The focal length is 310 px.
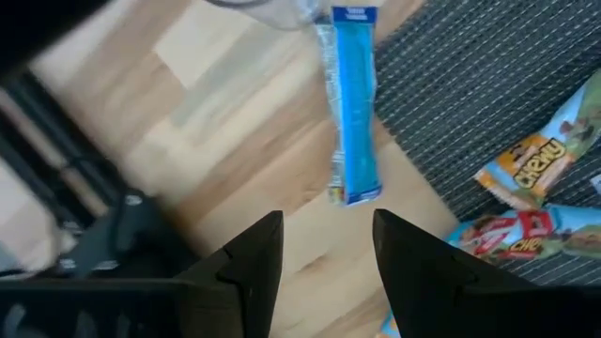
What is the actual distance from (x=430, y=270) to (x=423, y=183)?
0.560 feet

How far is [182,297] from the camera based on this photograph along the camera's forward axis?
3.6 centimetres

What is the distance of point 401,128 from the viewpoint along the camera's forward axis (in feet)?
0.716

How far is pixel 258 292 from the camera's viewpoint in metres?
0.071

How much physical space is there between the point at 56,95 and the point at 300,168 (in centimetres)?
23.1

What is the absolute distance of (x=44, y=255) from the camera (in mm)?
316

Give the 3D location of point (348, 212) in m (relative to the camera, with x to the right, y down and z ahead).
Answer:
(0.037, 0.032, 0.244)

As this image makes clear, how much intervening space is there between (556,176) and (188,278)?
0.735 ft

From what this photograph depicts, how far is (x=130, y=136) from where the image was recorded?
26.7cm

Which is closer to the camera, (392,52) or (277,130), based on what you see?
(392,52)

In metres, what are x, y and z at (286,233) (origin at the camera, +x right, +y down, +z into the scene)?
(-0.013, 0.052, 0.260)

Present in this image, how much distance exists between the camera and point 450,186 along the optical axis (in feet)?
0.729

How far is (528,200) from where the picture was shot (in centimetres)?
20.0

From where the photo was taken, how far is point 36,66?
0.267 m

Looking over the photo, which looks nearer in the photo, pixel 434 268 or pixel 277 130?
pixel 434 268

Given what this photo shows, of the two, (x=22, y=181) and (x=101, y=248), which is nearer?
(x=101, y=248)

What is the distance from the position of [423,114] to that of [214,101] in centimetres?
15.9

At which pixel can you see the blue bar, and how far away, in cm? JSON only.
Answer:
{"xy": [352, 108], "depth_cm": 20.0}
